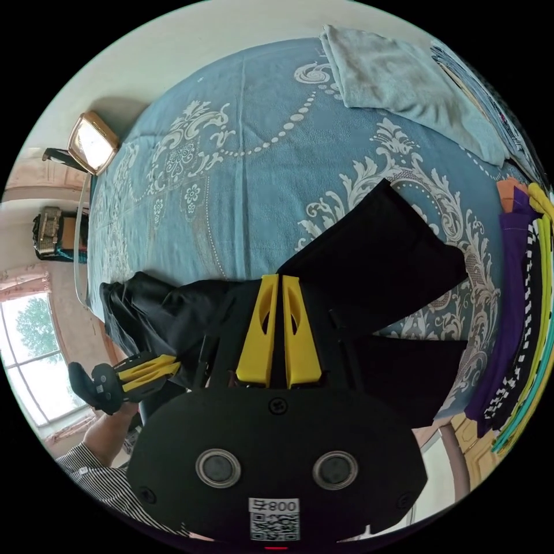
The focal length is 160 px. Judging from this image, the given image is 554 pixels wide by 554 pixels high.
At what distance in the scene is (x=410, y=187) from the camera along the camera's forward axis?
0.462ft

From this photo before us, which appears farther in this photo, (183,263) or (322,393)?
(183,263)

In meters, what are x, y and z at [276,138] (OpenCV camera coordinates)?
(-0.006, -0.214, 0.185)

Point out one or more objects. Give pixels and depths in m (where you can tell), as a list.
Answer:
- pale blue folded cloth (404,81)
- bed (248,144): 0.199 m

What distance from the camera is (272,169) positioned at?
0.629 ft

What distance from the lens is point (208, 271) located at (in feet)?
0.777

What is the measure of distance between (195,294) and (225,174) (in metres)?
0.192

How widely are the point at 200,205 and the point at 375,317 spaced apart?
304mm

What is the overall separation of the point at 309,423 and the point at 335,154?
250mm

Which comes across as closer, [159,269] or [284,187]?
[284,187]

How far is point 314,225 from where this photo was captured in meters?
0.185

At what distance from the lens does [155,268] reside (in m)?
0.281

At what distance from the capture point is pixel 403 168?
139 mm

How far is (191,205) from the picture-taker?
238mm

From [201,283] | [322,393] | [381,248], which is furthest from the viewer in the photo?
[201,283]

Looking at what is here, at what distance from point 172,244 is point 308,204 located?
0.248 m

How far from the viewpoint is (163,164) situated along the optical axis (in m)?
0.262

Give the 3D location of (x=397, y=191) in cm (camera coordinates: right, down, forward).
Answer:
(14.3, -11.0, 14.8)
